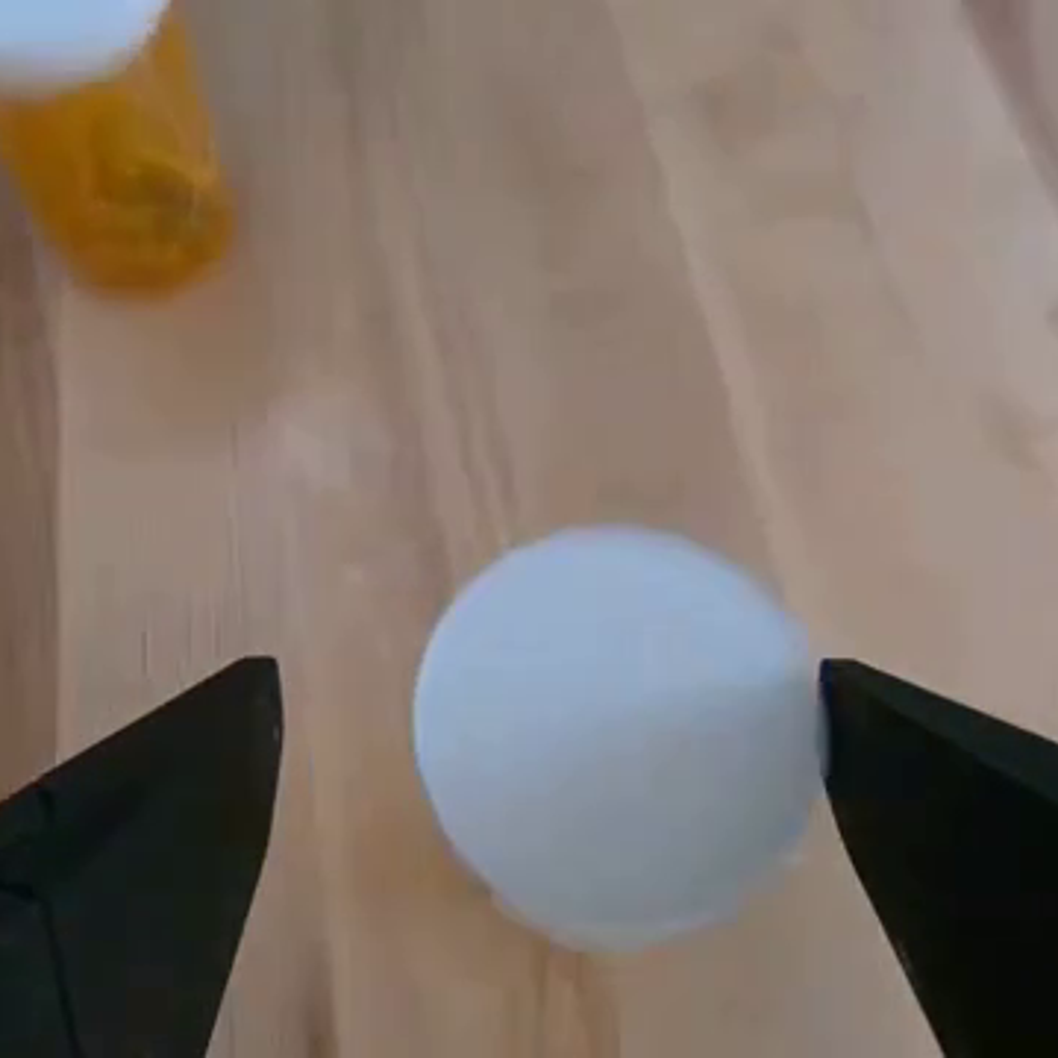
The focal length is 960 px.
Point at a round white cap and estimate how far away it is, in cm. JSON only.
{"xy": [615, 680], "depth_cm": 10.4}
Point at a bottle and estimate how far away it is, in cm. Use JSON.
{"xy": [66, 72], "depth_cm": 14.7}
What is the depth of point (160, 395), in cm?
19.4
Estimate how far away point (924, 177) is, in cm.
21.8
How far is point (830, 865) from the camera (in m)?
0.16
